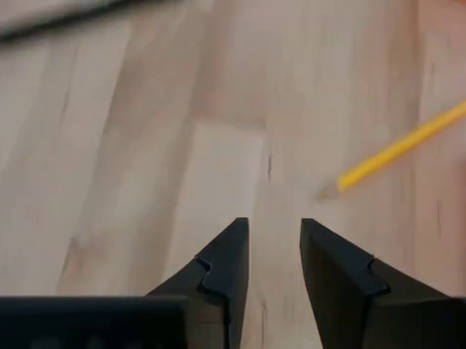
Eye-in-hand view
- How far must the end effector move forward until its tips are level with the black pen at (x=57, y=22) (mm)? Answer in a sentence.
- For the fingertips to be even with the black pen at (x=57, y=22), the arm must advance 117 millimetres.
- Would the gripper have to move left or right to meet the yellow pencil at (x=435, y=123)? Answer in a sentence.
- Compared with the jaws, the yellow pencil at (x=435, y=123) is off to the right.
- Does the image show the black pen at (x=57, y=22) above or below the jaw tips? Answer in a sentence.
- In the image, the black pen at (x=57, y=22) is above the jaw tips.
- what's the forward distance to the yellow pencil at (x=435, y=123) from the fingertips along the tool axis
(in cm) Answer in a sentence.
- Only counting the approach direction, the yellow pencil at (x=435, y=123) is forward of the fingertip plane by 9.4 centimetres.
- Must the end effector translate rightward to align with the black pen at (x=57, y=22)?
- No.
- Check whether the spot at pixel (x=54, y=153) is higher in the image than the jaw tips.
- Yes.
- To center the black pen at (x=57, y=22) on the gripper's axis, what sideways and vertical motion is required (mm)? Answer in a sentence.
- Aligning the claw with the black pen at (x=57, y=22) in gripper coordinates takes 127 millimetres left and 77 millimetres up.
